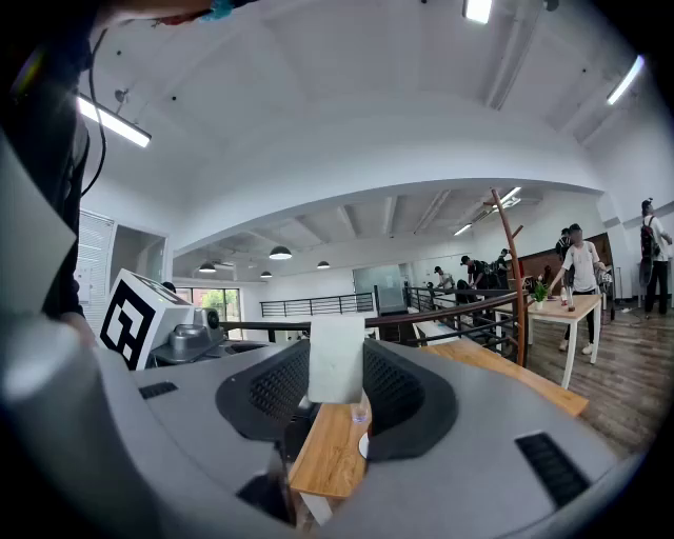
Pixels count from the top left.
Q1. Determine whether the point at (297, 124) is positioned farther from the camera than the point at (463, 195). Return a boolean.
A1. False

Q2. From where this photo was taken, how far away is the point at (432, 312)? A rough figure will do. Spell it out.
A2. One hundred nineteen centimetres.

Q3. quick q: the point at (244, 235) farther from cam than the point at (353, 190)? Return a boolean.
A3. True

